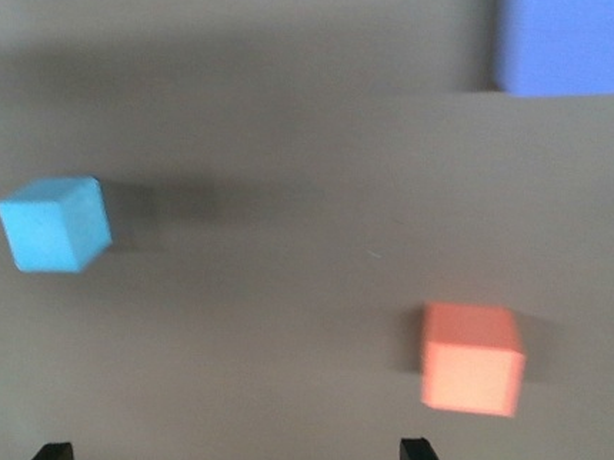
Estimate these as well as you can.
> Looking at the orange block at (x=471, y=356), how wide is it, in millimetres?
75 millimetres
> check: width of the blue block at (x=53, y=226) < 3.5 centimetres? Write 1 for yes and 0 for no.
0
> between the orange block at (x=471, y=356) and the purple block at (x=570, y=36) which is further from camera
the orange block
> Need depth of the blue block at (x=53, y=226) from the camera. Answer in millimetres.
434 millimetres
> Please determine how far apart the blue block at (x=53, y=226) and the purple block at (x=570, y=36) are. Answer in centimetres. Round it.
37 centimetres
